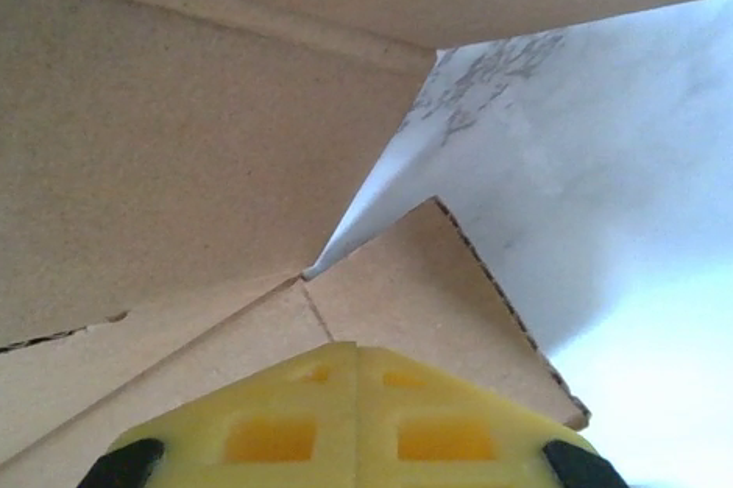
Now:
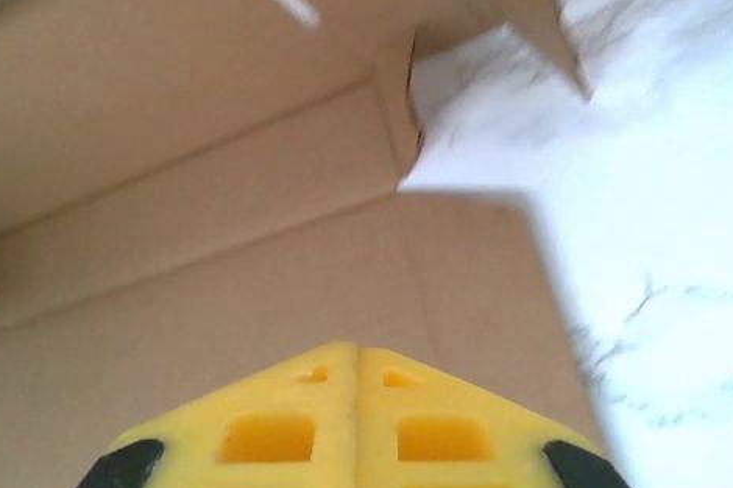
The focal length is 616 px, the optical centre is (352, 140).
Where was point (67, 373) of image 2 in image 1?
out of view
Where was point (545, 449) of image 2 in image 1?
on the gripper
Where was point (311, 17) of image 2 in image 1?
moved
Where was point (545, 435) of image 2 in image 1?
on the gripper
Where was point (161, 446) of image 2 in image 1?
on the gripper
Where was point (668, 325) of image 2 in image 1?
out of view
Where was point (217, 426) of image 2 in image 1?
on the gripper
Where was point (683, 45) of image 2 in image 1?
out of view
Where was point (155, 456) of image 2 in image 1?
on the gripper
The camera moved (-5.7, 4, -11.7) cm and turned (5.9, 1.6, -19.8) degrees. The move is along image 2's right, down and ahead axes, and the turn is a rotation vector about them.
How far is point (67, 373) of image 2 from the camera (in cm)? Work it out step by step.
Same point in image 1: out of view, so can't triangulate
Depth ≈ 31.3 cm
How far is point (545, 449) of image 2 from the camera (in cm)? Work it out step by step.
Same point in image 1: it moves with the camera, so can't triangulate
Depth ≈ 6.2 cm
